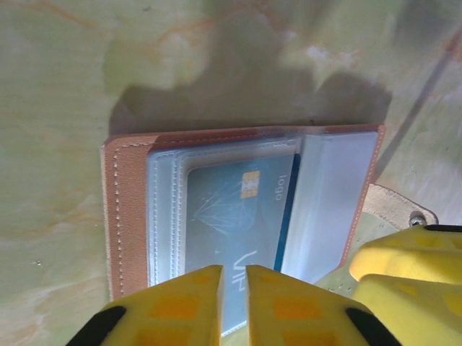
The fingertips will meet the teal credit card near <238, 205> after a gripper-frame move of 0cm right, 1cm up and 2cm forward.
